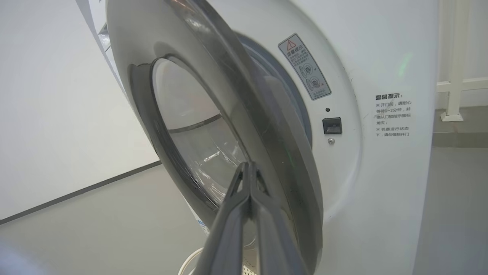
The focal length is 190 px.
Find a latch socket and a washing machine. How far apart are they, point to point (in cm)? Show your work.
Latch socket: pixel (331, 125), depth ≈ 21.9 cm
Washing machine: pixel (388, 183), depth ≈ 19.5 cm
Difference across the image ≈ 8.0 cm
Depth difference = 21.9 - 19.5 = 2.4 cm
Total distance = sqrt(difference across the image^2 + depth difference^2) = sqrt(8.0^2 + 2.4^2) = 8.4 cm
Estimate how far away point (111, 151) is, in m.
1.60
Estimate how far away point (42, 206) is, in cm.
153.2
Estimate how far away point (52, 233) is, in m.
1.15
